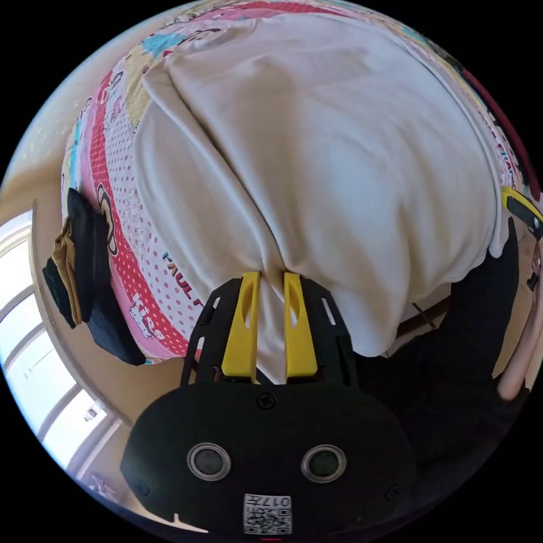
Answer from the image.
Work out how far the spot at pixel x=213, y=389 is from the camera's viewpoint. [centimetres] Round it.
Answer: Around 5 centimetres
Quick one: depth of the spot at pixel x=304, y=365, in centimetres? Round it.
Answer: Around 6 centimetres
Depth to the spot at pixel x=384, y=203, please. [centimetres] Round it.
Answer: Around 10 centimetres
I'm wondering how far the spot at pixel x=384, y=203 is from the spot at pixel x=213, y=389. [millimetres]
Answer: Around 159 millimetres
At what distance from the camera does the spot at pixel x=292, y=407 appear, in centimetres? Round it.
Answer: Around 4 centimetres
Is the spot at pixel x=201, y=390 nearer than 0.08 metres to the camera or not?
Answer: Yes
